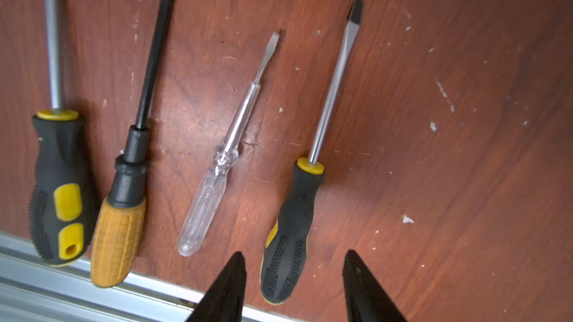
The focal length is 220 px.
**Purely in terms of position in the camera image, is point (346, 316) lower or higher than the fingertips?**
lower

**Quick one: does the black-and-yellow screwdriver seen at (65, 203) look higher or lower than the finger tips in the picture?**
higher

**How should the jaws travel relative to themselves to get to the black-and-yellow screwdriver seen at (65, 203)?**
left: 5.0 inches, up: 0.3 inches, forward: 1.0 inches

